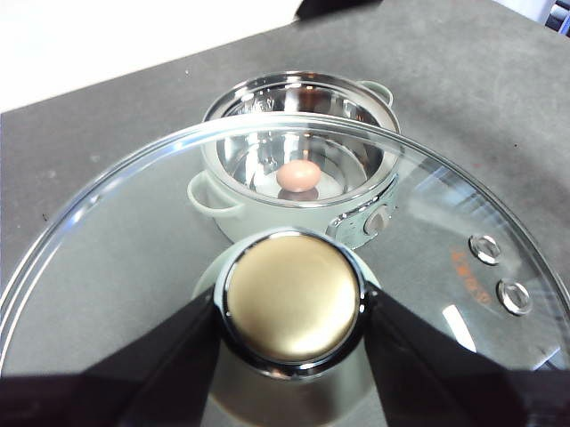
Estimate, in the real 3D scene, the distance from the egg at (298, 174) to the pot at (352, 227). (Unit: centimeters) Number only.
11.2
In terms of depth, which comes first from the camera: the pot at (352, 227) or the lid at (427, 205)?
pot
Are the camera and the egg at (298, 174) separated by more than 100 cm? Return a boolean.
false
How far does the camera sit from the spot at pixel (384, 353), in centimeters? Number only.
10.4
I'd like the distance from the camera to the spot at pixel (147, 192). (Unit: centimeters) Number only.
59.3
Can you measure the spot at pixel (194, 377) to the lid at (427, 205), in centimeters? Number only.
53.1
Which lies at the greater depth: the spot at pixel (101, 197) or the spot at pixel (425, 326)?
spot at pixel (101, 197)
